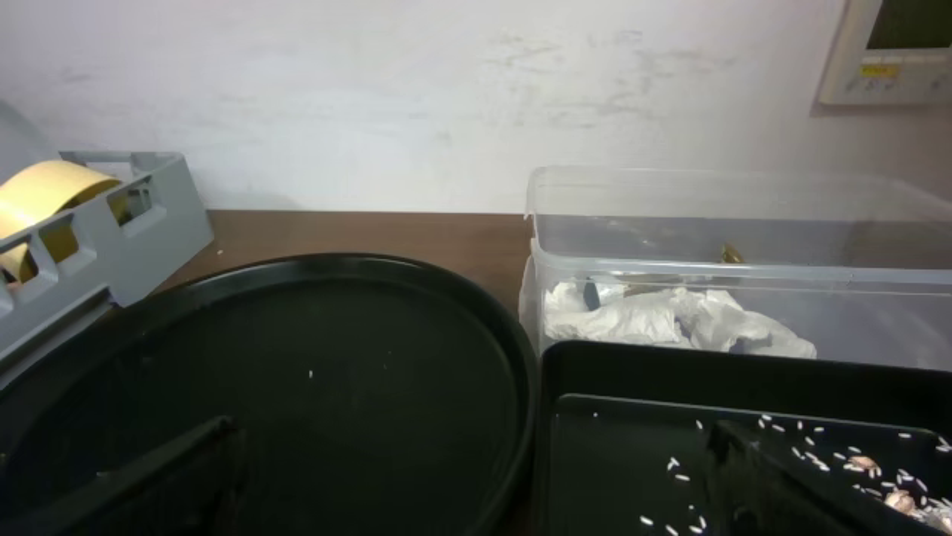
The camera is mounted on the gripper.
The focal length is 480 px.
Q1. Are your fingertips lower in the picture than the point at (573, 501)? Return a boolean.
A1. False

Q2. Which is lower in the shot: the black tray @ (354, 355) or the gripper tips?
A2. The gripper tips

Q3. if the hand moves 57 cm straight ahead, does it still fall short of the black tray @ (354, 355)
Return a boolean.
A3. False

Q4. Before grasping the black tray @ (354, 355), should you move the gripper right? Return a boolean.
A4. False

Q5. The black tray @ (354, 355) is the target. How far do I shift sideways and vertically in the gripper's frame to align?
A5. 9.2 cm to the left, 14.6 cm down

